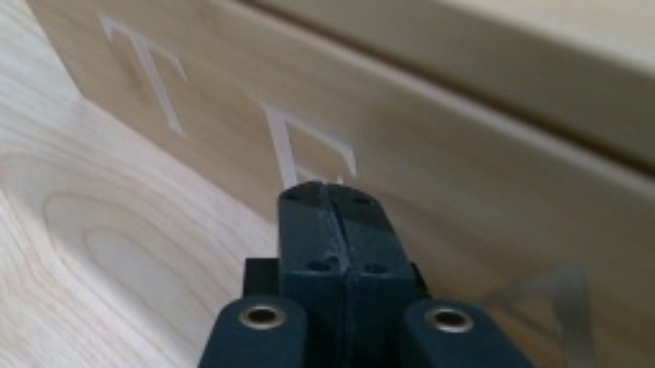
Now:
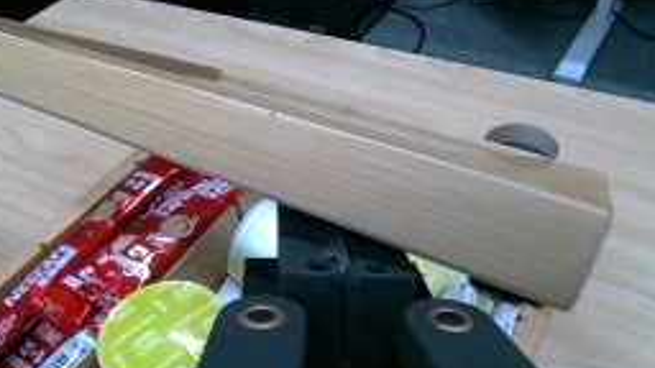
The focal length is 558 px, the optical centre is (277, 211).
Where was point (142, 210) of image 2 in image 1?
out of view
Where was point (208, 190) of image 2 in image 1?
out of view
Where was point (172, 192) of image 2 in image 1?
out of view
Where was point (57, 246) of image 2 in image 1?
out of view
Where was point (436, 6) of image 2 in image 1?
out of view
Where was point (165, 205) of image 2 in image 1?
out of view
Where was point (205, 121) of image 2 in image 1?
moved
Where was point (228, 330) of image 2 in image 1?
on the gripper
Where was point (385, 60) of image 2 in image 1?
out of view
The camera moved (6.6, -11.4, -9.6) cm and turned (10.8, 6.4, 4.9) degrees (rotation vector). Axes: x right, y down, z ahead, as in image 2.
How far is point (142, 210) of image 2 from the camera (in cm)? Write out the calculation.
Match in image 1: out of view, so can't triangulate
Estimated depth ≈ 28.7 cm
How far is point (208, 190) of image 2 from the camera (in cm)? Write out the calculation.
Match in image 1: out of view, so can't triangulate
Estimated depth ≈ 28.7 cm
